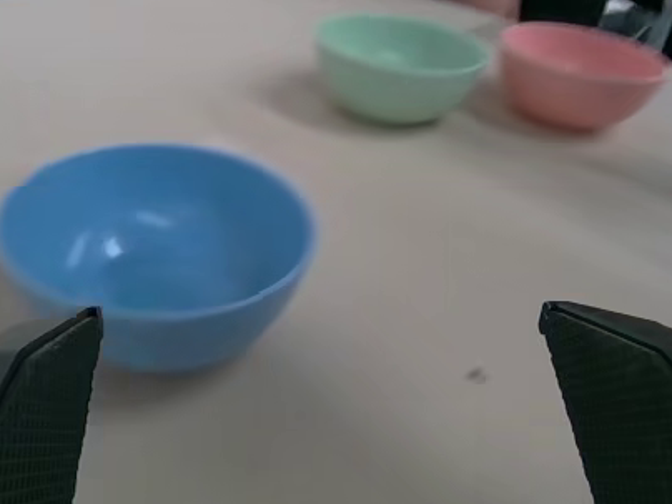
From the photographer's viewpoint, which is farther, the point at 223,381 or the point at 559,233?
the point at 559,233

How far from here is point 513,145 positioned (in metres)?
0.509

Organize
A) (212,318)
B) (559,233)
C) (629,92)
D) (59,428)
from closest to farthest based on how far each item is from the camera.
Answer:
1. (59,428)
2. (212,318)
3. (559,233)
4. (629,92)

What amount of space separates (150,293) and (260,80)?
0.304 metres

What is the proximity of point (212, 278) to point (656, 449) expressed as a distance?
0.254 metres

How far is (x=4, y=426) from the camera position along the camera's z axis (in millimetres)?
63

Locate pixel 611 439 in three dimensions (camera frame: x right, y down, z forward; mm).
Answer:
(35, 24, 88)

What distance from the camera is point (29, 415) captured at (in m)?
0.070

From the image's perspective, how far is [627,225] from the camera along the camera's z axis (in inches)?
17.12

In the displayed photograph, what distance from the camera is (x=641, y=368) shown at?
0.271 feet

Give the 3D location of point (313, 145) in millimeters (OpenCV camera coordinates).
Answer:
(-17, -75, 469)

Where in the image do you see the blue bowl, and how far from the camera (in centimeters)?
[155,255], 31.8 centimeters

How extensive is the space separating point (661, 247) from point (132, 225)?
12.31 inches

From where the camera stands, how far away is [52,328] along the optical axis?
0.271ft

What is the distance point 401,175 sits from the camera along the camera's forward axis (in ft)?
1.470

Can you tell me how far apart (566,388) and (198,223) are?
251 millimetres

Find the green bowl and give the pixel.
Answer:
(400, 65)

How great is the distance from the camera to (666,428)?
78 mm

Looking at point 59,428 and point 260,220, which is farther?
point 260,220
